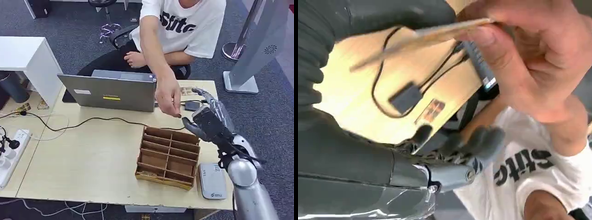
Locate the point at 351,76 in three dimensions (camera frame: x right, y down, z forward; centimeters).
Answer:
(-16.9, -6.1, 37.0)

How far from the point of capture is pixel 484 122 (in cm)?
70.4

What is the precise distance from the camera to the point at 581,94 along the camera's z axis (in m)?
2.166

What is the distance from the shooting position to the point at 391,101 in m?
0.439

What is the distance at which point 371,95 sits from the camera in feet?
1.360

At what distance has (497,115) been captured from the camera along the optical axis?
2.230 feet

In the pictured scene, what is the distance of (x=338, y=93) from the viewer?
1.228 feet

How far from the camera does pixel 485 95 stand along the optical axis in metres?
0.716

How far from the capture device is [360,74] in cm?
37.7

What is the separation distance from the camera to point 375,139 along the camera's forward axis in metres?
0.483

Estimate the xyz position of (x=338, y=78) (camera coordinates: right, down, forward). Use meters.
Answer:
(-0.187, -0.055, 0.359)
